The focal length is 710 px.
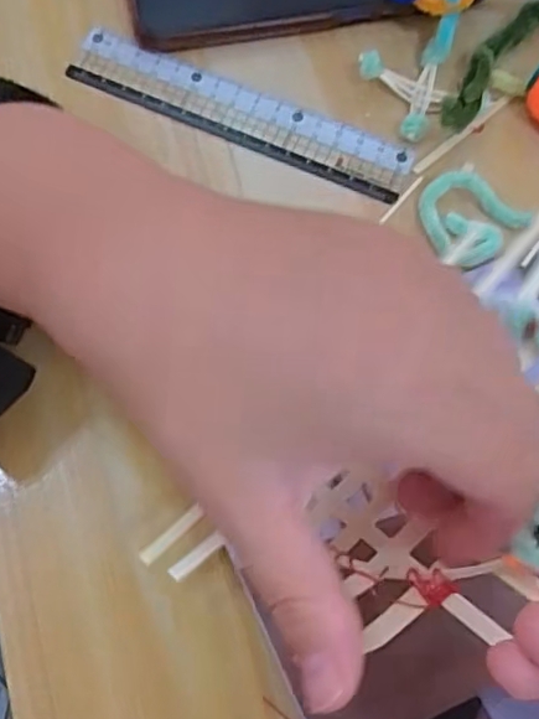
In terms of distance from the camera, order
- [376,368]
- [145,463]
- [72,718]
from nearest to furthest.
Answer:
1. [376,368]
2. [72,718]
3. [145,463]

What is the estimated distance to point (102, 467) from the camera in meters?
0.265

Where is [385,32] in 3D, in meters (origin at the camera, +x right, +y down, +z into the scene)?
(0.054, -0.150, 0.352)

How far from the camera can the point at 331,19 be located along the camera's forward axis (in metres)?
0.344

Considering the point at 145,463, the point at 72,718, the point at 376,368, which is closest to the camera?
the point at 376,368

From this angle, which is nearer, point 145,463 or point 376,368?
point 376,368

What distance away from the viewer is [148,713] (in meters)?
0.237

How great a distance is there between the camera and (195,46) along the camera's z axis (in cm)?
34.0

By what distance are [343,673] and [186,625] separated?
3.89 inches

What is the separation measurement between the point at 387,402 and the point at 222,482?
46mm

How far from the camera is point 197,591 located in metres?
0.251

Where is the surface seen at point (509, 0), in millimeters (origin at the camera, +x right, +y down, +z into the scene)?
(112, -165, 354)

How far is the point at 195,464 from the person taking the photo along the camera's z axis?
178 millimetres

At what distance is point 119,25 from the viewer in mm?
345

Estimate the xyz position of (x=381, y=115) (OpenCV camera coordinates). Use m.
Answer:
(0.049, -0.106, 0.331)

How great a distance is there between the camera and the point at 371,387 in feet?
0.530

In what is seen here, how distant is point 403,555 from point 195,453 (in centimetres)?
7.8

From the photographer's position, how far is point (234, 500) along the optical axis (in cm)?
17.5

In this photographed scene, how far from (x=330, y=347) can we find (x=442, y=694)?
148mm

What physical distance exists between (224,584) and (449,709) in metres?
0.089
